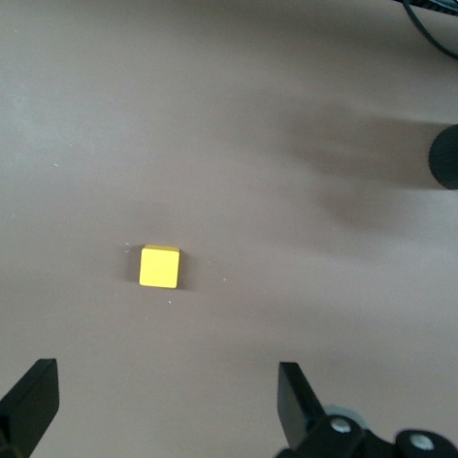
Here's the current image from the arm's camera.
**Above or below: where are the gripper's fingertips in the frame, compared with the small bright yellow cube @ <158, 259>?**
Below.

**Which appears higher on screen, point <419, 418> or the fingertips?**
The fingertips.

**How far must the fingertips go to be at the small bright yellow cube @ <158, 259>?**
0.338 m.

